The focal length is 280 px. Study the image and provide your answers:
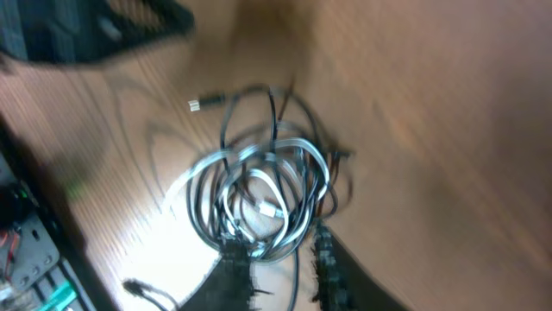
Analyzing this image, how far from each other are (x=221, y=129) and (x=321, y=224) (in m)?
0.17

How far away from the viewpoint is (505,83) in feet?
1.00

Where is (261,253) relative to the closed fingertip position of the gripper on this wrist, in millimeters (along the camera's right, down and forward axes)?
(-13, 77, 220)

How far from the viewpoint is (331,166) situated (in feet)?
1.05

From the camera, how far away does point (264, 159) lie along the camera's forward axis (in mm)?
333

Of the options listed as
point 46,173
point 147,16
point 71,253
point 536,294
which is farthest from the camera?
point 46,173

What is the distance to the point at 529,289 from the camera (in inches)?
10.71

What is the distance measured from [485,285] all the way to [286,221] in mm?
209

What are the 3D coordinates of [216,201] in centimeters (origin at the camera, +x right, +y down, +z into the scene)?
(-6.9, 5.7, 33.5)

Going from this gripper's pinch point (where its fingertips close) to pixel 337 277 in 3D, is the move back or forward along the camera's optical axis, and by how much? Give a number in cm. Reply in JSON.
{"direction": "back", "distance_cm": 2.7}

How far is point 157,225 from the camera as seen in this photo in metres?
0.34

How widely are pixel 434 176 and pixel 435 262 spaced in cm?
8.9

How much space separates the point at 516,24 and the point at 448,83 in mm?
99

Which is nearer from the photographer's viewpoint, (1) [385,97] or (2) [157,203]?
(1) [385,97]

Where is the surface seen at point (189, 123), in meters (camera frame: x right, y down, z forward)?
(-0.107, -0.039, 0.357)

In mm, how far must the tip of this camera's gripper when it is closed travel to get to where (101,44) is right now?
143

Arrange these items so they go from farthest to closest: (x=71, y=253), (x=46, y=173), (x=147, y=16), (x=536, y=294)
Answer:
(x=46, y=173), (x=71, y=253), (x=536, y=294), (x=147, y=16)

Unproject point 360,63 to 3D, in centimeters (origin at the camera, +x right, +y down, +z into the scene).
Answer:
(10.4, -10.8, 33.3)

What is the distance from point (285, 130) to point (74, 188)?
0.956 feet

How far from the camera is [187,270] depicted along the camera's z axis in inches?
12.96

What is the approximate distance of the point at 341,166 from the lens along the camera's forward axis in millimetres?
319

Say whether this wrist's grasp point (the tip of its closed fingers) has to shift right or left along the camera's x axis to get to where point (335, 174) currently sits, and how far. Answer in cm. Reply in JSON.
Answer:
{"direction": "right", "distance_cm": 7.0}

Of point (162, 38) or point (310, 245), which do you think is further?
point (310, 245)

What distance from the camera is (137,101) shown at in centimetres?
37.4

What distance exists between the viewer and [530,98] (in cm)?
29.8

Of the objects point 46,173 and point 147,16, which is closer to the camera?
point 147,16

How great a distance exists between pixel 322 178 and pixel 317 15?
206 mm
